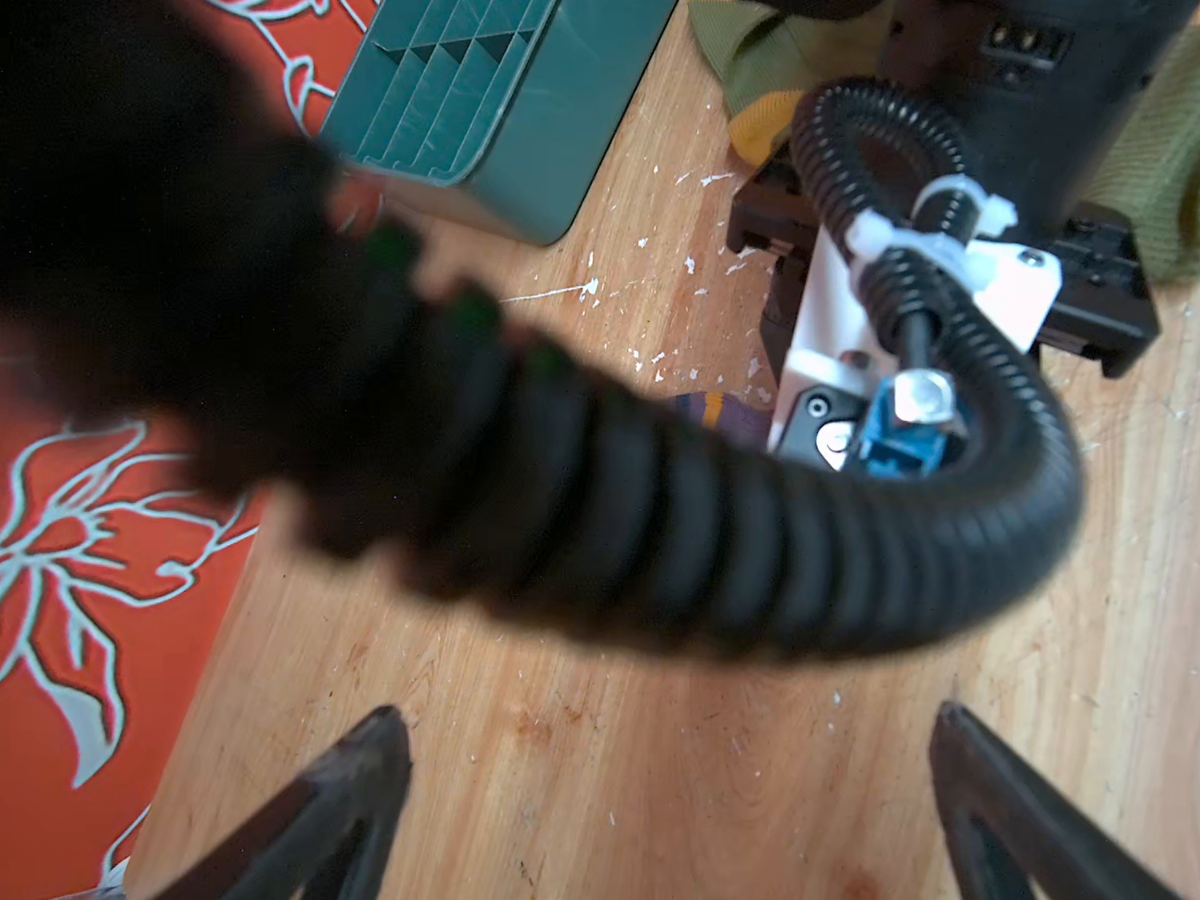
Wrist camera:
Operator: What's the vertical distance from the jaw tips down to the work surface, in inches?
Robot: 5.5
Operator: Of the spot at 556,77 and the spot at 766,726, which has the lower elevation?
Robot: spot at 766,726
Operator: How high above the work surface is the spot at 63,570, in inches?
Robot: 4.6
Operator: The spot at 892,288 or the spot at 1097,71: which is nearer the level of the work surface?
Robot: spot at 1097,71
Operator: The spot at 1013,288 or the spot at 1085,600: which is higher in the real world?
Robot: spot at 1013,288
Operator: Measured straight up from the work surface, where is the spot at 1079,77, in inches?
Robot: 4.7
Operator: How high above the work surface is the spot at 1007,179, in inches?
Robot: 4.3
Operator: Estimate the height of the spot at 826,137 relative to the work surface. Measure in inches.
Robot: 5.7
